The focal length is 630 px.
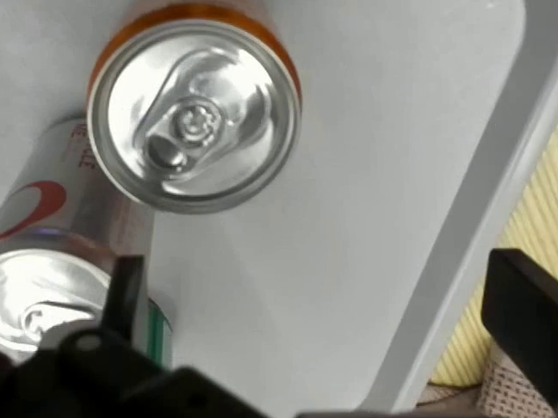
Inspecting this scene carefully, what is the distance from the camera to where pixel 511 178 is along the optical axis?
0.928 feet

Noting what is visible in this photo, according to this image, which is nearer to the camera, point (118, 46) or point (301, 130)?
point (118, 46)

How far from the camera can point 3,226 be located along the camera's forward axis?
181 mm

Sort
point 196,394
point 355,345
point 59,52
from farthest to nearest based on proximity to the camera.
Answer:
point 355,345 → point 59,52 → point 196,394

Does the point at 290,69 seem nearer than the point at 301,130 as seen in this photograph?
Yes

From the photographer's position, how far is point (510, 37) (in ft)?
0.87

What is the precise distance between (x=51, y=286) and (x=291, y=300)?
0.16 m

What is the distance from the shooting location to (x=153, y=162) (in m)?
0.17

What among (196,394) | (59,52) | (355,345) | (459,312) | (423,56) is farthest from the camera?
(355,345)

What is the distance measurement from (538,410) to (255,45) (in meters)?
0.27

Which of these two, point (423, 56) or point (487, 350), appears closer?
point (423, 56)

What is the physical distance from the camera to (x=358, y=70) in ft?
0.87

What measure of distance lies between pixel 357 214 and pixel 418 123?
0.05 metres

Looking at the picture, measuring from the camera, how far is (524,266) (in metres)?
0.15

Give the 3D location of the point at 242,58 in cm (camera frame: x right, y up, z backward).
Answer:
(-0.9, 3.7, -15.5)

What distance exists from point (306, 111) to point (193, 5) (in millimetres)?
122

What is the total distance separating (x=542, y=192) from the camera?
12.22 inches

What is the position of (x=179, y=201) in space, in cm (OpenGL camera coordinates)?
(-2.8, 0.2, -17.4)

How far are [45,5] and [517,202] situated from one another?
0.21 m

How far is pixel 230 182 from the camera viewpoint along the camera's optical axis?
17.4cm

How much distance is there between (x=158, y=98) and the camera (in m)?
0.16

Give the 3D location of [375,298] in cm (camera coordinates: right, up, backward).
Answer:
(4.7, -4.5, -32.6)

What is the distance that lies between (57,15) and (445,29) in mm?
154
